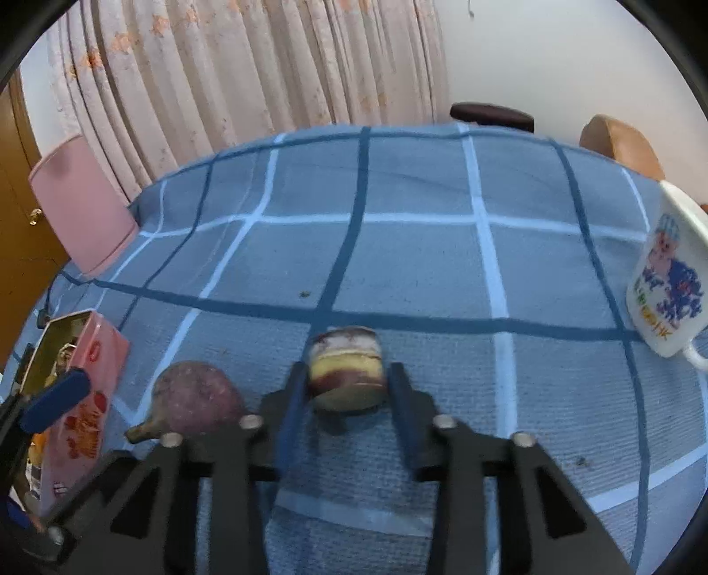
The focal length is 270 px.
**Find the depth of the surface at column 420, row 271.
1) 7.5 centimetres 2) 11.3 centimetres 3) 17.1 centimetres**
3) 17.1 centimetres

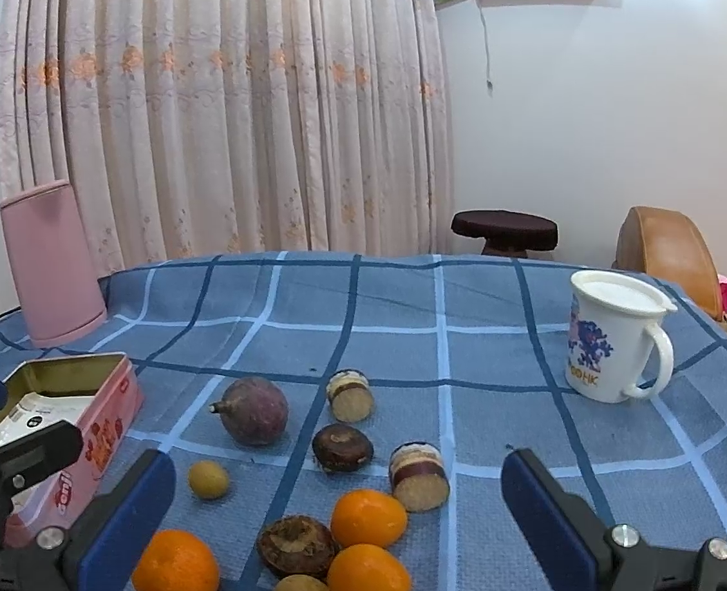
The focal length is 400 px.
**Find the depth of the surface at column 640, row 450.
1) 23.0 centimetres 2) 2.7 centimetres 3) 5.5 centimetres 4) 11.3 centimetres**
1) 23.0 centimetres

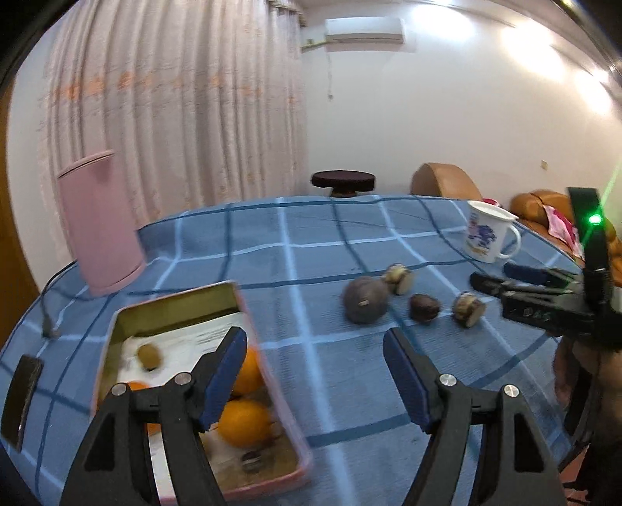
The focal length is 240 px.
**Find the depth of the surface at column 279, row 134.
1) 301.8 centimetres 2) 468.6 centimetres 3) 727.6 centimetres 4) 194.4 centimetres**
4) 194.4 centimetres

